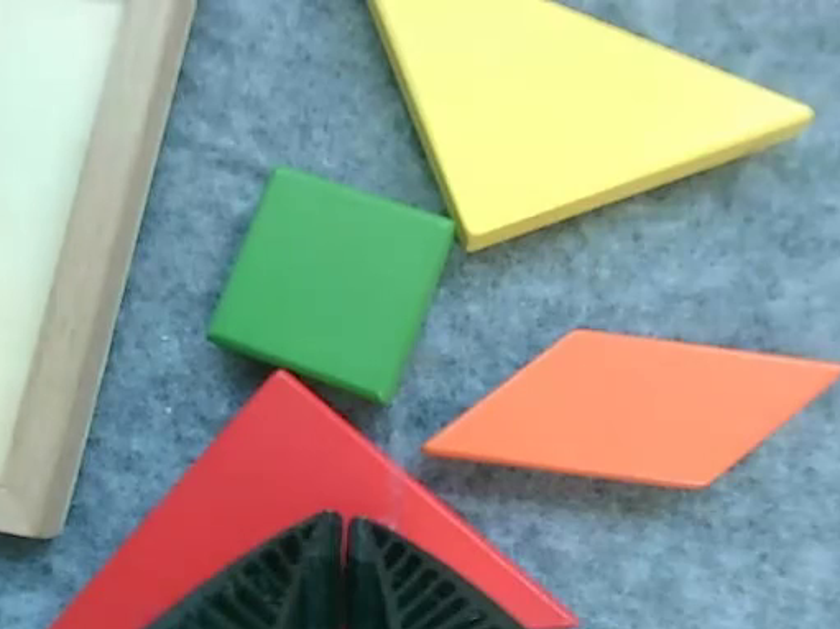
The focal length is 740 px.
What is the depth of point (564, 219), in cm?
14.4
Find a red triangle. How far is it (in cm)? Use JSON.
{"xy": [211, 550], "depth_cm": 12.7}
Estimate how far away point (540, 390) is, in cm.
12.9
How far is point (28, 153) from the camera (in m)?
0.145
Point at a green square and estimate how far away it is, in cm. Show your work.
Position in the image: (332, 283)
Edge pixels: (240, 248), (426, 316)
Apparent span = sqrt((426 - 240)^2 + (316 - 248)^2) = 198 px
Actual span ≈ 3.6 cm
Depth = focal length * actual span / apparent span = 740 * 3.6 / 198 = 13.5 cm
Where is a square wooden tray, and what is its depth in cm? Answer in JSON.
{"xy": [91, 327], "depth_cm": 13.2}
